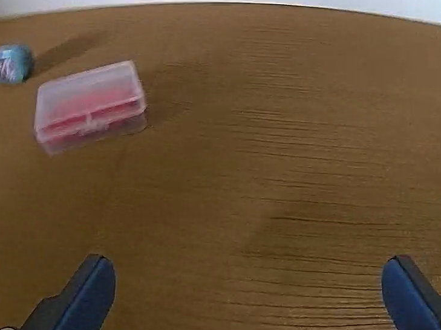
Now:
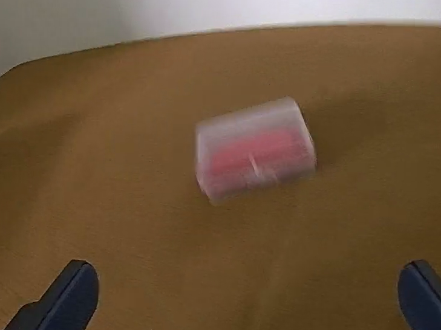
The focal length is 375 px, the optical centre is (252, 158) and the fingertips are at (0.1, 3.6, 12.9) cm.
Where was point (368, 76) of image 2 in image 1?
[204, 45]
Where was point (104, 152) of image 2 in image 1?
out of view
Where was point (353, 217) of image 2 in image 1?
[183, 165]
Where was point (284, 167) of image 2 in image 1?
[117, 121]
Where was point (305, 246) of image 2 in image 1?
[137, 192]
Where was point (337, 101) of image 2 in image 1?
[172, 66]
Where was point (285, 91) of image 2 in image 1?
[125, 57]
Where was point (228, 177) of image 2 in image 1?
[65, 130]
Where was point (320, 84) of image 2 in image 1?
[158, 52]
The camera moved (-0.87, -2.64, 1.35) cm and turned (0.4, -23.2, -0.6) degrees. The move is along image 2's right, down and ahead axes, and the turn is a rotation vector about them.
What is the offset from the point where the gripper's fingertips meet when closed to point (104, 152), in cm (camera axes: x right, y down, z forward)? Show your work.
In image 1: out of view, so can't triangulate
Depth ≈ 30.1 cm
Right of the camera ≈ -12.6 cm
Down from the camera ≈ -0.5 cm
From the fingertips = (right, down, depth) - fingertips = (-12.6, -0.5, 30.1) - (0.1, 3.6, 12.9) = (-12.7, -4.1, 17.2) cm
Would the fingertips close on that exact spot? no
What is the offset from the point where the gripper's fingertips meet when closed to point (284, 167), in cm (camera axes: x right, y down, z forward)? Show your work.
In image 1: (117, 121)
Lens distortion: small
Corrected for the turn = (117, 121) rotated by (-0.4, 23.2, 0.6) degrees = (275, 125)
Disparity in y = 125 - 167 = -42 px
Pixels from centre = 125 - 158 = -33 px
Depth = (focal length · move down - pixels from centre · move ahead) / disparity = (375 · (-2.64) - (-33) · 1.35) / (-42) = (-990 - (-44.55)) / (-42) = -945.45 / (-42) = 22.5 cm
Right of the camera = (x - centre x) · depth / focal length = (284 - 252) · 22.5 / 375 = 1.9 cm
Down from the camera = (y - centre y) · depth / focal length = (167 - 158) · 22.5 / 375 = 0.5 cm
From the fingertips = (right, down, depth) - fingertips = (1.9, 0.5, 22.5) - (0.1, 3.6, 12.9) = (1.8, -3.1, 9.6) cm
Would the fingertips close on that exact spot? no
